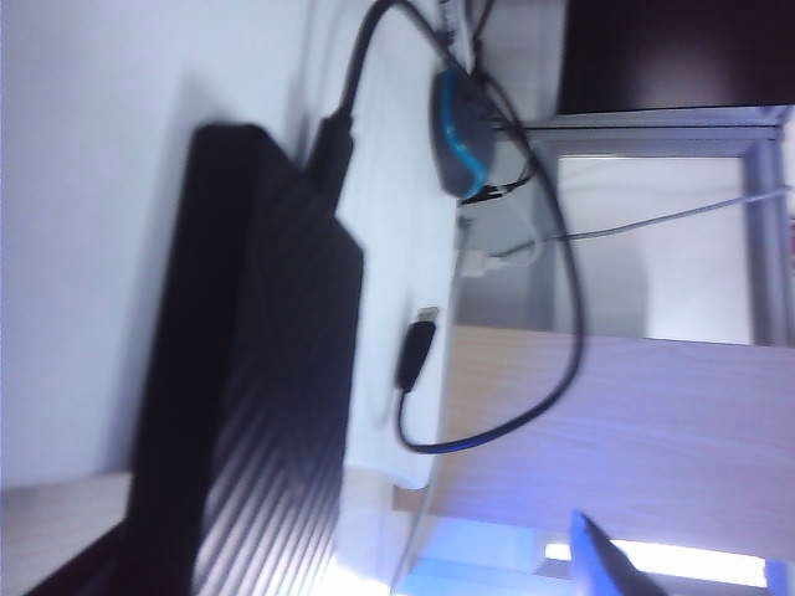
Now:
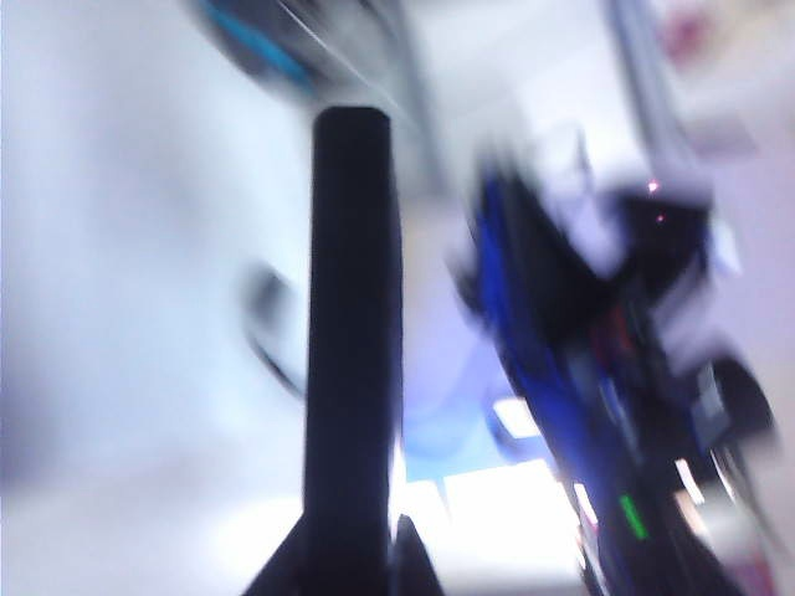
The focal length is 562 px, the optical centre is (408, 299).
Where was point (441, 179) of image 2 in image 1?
[552, 313]
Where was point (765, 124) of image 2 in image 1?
out of view
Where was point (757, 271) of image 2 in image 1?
out of view
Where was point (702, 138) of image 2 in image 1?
out of view
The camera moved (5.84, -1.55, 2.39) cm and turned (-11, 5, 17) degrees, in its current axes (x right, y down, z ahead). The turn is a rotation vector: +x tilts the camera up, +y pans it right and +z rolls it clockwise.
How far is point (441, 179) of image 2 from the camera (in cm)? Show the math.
In image 1: (552, 313)
Lens distortion: small
With the camera's turn undone = (552, 313) rotated by (11, -5, -17) degrees = (486, 171)
Disparity in x = 486 − 441 = 45 px
Pixels from centre = 486 − 408 = 78 px
Depth = (focal length × move right − pixels from centre × move ahead) / disparity = (562 × 5.84 − 78 × 2.39) / 45 = (3282.08 − 186.42) / 45 = 3095.66 / 45 = 68.8 cm
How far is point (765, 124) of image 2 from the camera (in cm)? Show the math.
In image 1: out of view, so can't triangulate
Estimated depth ≈ 62.3 cm
